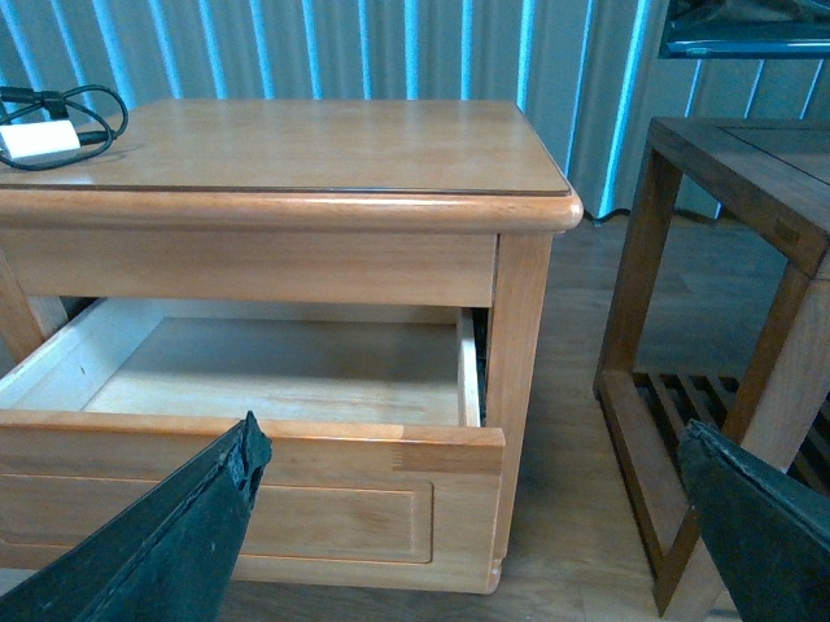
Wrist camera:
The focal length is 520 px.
If this photo were printed mirror-reversed across a two-page spread, which page would the charger @ (46, 134) be on, right or left?
Answer:
right
Which vertical edge of the frame is not the closest one to the drawer @ (261, 369), left or right?
Answer:
right
If this image were projected onto a see-through screen, is the drawer @ (261, 369) on the right or left for viewers on the projector's side?
Answer:
left
Which side of the frame, right or left, holds the charger @ (46, 134)?
Answer:
left
